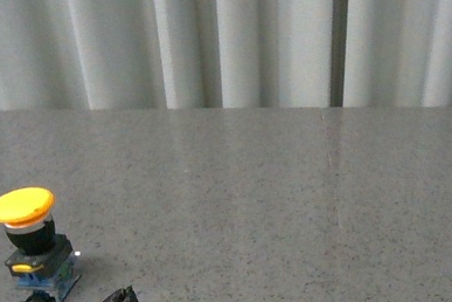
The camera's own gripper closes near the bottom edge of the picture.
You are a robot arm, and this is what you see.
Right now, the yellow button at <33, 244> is 27.3 centimetres from the gripper tips.
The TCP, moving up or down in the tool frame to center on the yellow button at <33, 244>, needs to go 11.6 centimetres down.
